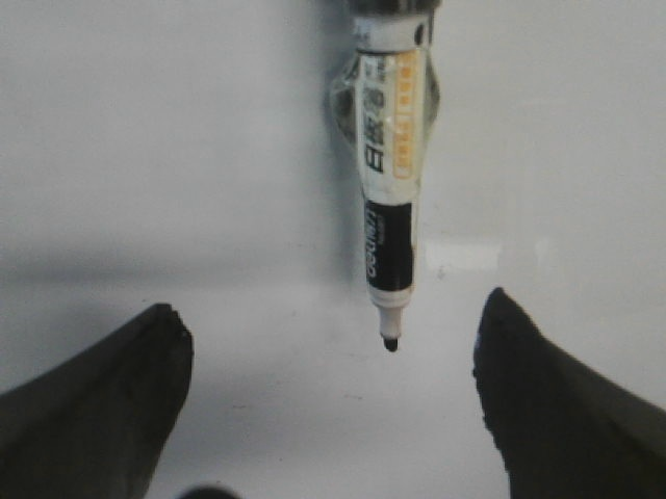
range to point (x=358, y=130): 14 centimeters.
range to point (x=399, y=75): 13 centimeters.
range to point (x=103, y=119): 15 centimeters.
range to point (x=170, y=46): 14 centimeters.
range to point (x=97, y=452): 8 centimeters.
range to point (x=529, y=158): 17 centimeters.
